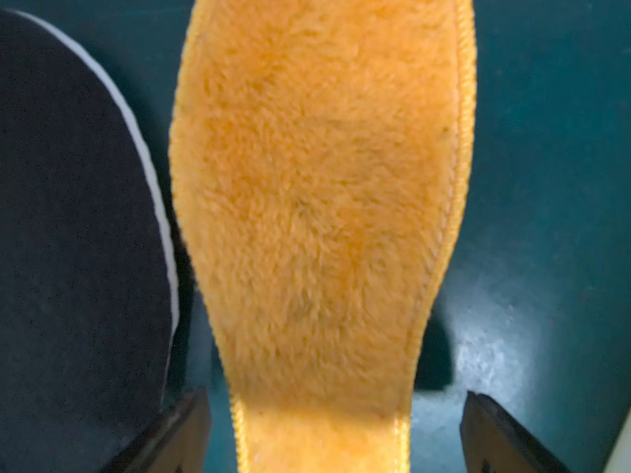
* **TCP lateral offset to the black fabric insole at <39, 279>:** 9cm left
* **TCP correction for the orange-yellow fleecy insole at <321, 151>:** 0cm left and 7cm up
